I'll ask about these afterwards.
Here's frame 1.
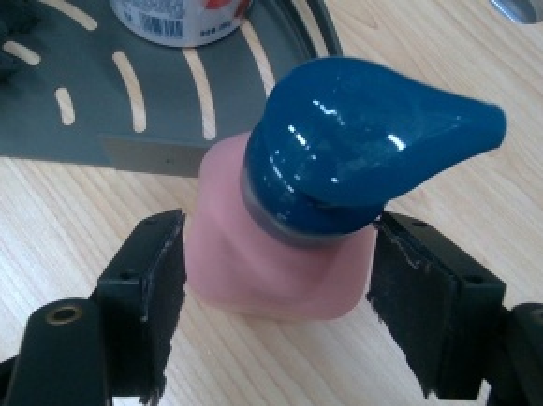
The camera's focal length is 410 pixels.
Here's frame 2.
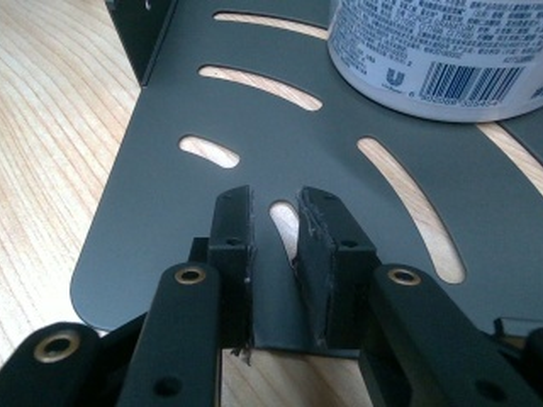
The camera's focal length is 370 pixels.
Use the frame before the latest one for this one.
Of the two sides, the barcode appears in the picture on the left.
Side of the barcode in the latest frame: right.
